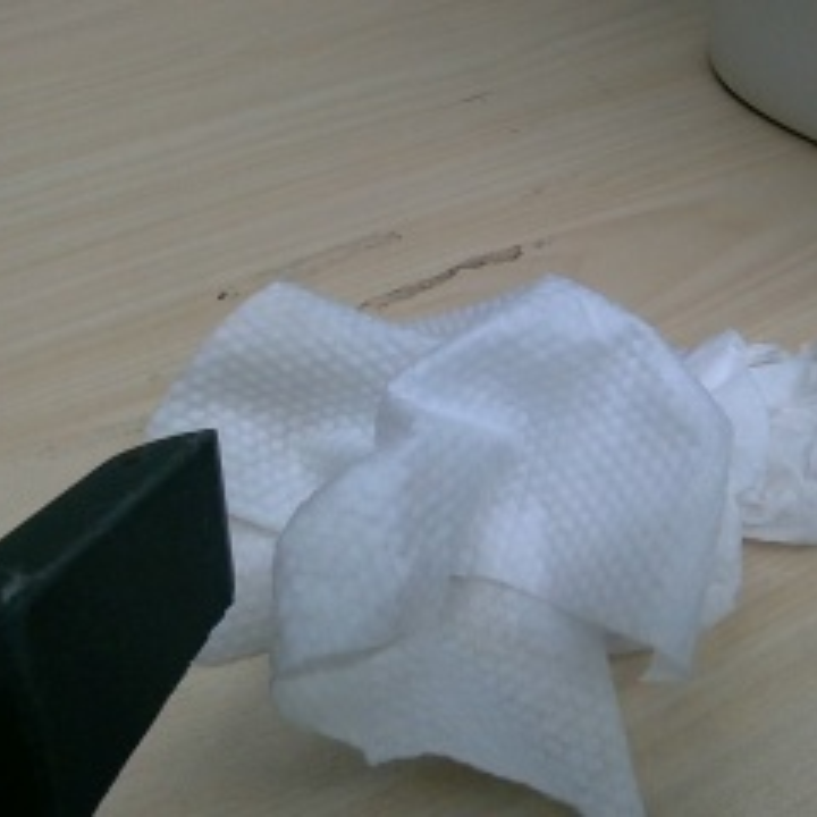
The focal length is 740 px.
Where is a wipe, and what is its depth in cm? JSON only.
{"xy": [508, 471], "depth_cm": 14.9}
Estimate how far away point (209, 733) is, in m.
0.15
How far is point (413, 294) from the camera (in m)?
0.21
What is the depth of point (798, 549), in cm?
16.6
